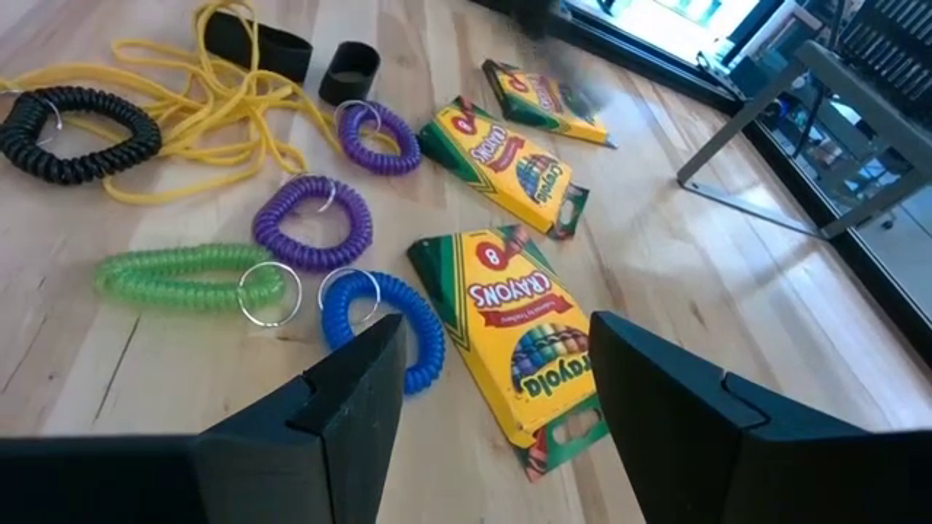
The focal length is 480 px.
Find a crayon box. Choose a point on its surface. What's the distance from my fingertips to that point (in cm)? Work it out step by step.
Where the fingertips would meet: pixel (509, 340), depth: about 10.9 cm
Crayon box: pixel (523, 331), depth: about 21.4 cm
Forward = object depth - fingertip depth = 21.4 - 10.9 = 10.5 cm
Right of the fingertips: about 1.7 cm
Down from the fingertips: about 1.4 cm
Total distance = sqrt(forward^2 + right^2 + down^2) = sqrt(10.5^2 + 1.7^2 + 1.4^2) = 10.7 cm
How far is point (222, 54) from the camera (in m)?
0.25
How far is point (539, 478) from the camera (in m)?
0.18
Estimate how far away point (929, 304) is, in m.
0.43
